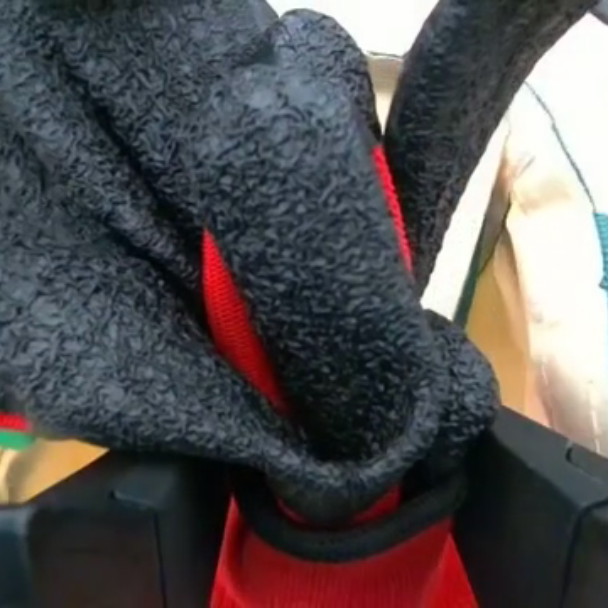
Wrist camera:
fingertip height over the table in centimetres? 13.7
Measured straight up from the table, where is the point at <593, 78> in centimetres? 0.0
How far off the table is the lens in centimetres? 23.9
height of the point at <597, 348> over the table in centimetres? 13.8
